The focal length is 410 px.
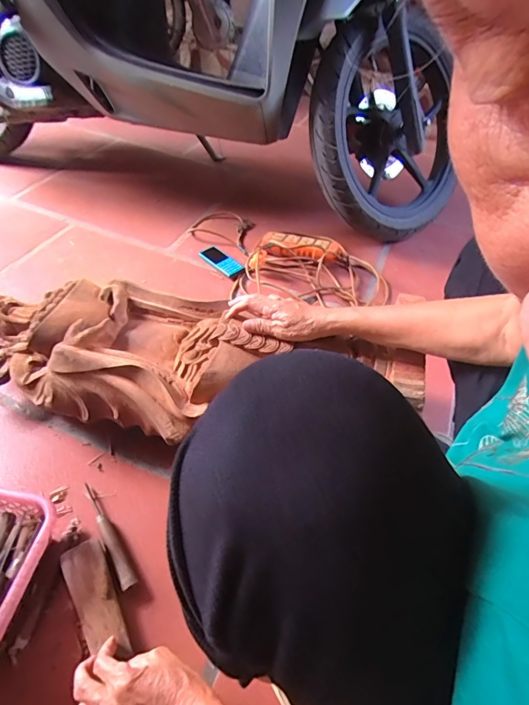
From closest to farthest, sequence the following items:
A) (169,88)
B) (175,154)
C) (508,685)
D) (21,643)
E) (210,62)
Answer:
(508,685) < (21,643) < (169,88) < (175,154) < (210,62)

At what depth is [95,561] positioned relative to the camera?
52.4cm

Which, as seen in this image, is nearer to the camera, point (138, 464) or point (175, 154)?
point (138, 464)

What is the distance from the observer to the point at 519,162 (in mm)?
80

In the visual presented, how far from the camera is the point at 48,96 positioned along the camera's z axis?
100.5 cm

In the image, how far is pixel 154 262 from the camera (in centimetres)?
101.7

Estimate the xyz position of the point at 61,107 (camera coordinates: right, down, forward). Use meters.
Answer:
(-0.539, -0.650, 1.073)

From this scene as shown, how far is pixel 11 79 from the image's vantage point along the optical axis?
975 millimetres

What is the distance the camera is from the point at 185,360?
0.604m

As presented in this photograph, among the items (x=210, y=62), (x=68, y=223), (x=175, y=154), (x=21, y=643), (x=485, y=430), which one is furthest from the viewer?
(x=210, y=62)

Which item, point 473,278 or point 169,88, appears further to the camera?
point 169,88

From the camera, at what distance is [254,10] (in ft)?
3.078

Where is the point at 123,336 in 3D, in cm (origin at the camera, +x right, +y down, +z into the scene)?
(-22.3, -2.6, 64.4)

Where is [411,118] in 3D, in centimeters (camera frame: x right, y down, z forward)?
(36.8, -58.5, 101.4)

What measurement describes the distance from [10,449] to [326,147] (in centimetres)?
89.3

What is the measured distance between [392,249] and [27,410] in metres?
0.944

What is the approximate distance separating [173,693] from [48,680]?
0.607ft

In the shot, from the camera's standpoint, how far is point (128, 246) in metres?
1.060

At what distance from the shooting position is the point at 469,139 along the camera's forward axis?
88 millimetres

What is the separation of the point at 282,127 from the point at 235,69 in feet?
0.552

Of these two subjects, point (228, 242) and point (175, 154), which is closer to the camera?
point (228, 242)

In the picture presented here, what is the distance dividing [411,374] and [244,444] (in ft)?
1.468

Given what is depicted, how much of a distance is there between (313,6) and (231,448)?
41.13 inches
